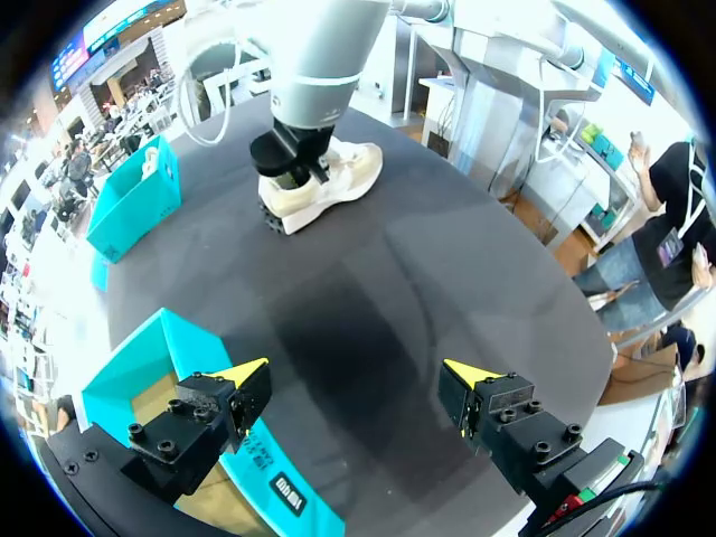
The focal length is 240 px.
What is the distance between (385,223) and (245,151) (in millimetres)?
498

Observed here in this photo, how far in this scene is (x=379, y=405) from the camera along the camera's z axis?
294 mm

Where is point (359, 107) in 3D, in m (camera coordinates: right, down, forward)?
(0.044, -1.847, 2.167)

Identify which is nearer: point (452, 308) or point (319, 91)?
point (319, 91)

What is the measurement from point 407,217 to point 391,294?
0.167 meters

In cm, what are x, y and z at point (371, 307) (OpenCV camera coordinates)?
(2.5, 5.1, 36.3)

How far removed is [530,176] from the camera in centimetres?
87.0

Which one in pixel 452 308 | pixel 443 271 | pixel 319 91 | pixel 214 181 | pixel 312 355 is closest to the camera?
pixel 319 91

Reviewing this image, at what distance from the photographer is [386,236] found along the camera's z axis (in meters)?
0.424

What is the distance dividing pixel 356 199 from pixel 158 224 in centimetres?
54.2

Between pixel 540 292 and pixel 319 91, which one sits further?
pixel 540 292

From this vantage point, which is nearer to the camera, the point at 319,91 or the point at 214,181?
the point at 319,91

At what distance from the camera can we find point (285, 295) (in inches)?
14.70

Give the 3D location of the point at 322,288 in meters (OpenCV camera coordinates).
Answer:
(-0.053, 0.023, 0.379)

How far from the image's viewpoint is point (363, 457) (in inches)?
10.12

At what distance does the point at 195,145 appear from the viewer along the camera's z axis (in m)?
0.660

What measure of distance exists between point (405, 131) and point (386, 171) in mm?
1735

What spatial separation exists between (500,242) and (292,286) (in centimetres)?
41.2

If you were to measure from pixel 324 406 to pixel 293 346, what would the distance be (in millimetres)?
101

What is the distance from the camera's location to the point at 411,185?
19.32 inches

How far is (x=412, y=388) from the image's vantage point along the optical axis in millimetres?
303

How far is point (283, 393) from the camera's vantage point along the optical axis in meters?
0.302

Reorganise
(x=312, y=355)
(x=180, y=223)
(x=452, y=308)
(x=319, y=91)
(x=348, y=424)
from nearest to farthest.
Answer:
(x=319, y=91), (x=348, y=424), (x=312, y=355), (x=452, y=308), (x=180, y=223)
